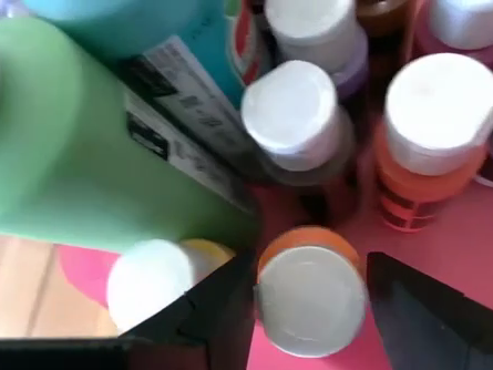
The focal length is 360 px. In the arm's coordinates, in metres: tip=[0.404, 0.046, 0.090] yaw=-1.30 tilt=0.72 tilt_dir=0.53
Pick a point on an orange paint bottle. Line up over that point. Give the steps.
Orange paint bottle: at (309, 294)
Where the gripper would land: (313, 265)
Gap right in the image ≈ 0.001 m
Gap up in the image ≈ -0.010 m
Image right, in the arm's axes = (cos(yaw), sin(yaw)) = (cos(-1.30), sin(-1.30)) = (0.267, -0.964)
Image up, in the arm's axes = (-sin(yaw), cos(yaw)) = (0.964, 0.267)
Move = gap right × image right + gap up × image up = 0.001 × (0.267, -0.964) + (-0.010) × (0.964, 0.267) = (-0.009, -0.004) m
Goal = tip + move = (0.404, 0.046) + (-0.009, -0.004) = (0.395, 0.042) m
Length of the move = √((-0.009)² + (-0.004)²) = 0.010 m
Lined up already (within 0.02 m)? 0.010 < 0.02, so yes
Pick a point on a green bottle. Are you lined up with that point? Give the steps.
Green bottle: at (78, 155)
Where the gripper would land: (313, 265)
Gap right in the image ≈ -0.041 m
Gap up in the image ≈ 0.016 m
Image right, in the arm's axes = (cos(yaw), sin(yaw)) = (cos(-1.30), sin(-1.30)) = (0.267, -0.964)
Image up, in the arm's axes = (-sin(yaw), cos(yaw)) = (0.964, 0.267)
Move = gap right × image right + gap up × image up = -0.041 × (0.267, -0.964) + 0.016 × (0.964, 0.267) = (0.004, 0.044) m
Goal = tip + move = (0.404, 0.046) + (0.004, 0.044) = (0.408, 0.090) m
Length of the move = √(0.004² + 0.044²) = 0.044 m
Lined up (within 0.02 m)? 0.044 ≥ 0.02, so no
